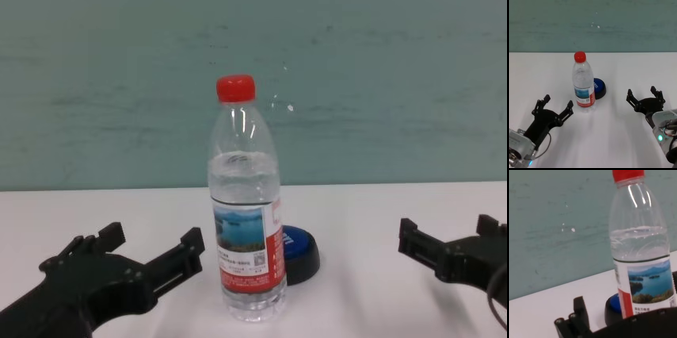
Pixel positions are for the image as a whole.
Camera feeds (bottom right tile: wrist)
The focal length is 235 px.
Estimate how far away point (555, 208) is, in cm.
53.5
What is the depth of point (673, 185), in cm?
64.4
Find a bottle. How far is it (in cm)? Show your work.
Location: (639, 239)
Edge pixels: (610, 241), (667, 233)
Apparent size = sqrt((667 - 610)^2 + (241 - 233)^2) = 58 px
True size: about 5.9 cm
Depth = focal length * true size / apparent size = 235 * 5.9 / 58 = 23.9 cm
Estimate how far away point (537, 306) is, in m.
0.473
